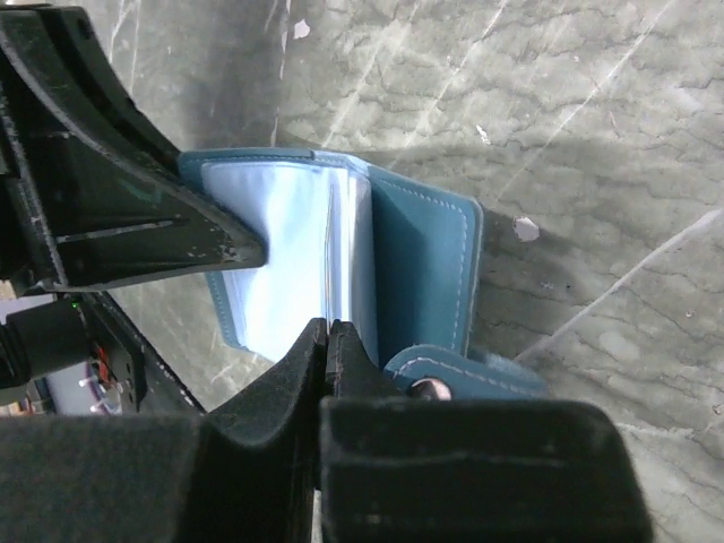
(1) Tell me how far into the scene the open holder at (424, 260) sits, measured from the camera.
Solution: 15.6 cm
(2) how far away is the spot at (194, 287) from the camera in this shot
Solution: 30.4 cm
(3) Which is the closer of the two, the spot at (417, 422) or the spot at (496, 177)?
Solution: the spot at (417, 422)
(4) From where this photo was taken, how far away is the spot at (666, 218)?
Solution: 11.7 cm
